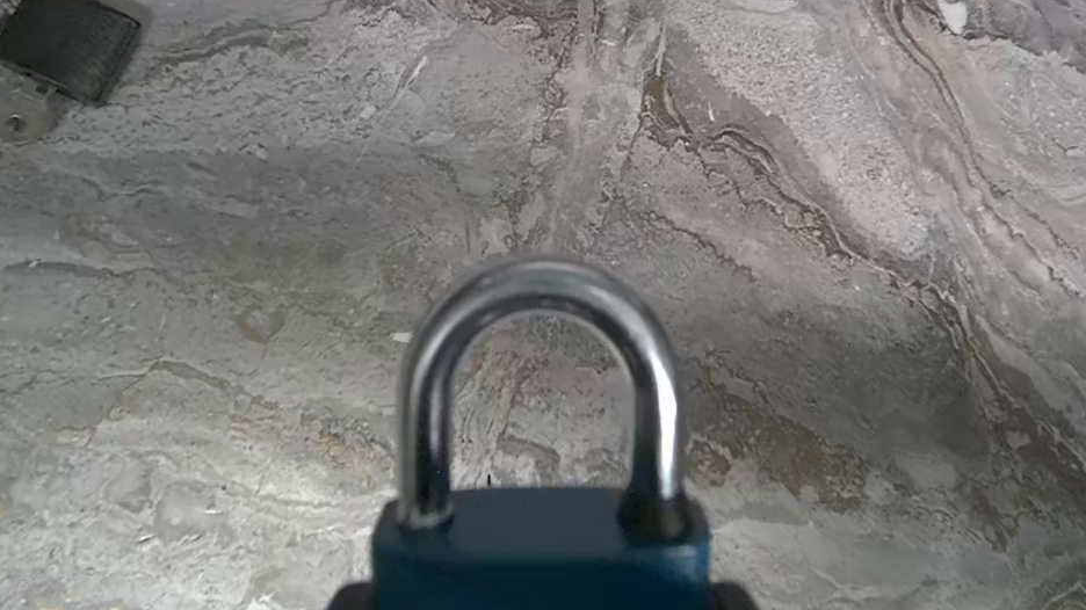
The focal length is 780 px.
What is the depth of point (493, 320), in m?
0.084
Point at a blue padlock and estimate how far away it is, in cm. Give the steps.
Location: (538, 594)
Endpoints: (374, 570), (709, 556)
Size in pixels = √((709 - 374)² + (570 - 556)²) = 335 px
Actual size ≈ 3.5 cm
Distance from the camera = focal length · actual size / size in pixels = 780 · 3.5 / 335 = 8.1 cm
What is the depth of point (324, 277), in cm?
26.6
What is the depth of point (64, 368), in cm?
23.3
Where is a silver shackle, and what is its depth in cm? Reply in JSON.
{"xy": [531, 284], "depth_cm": 8.2}
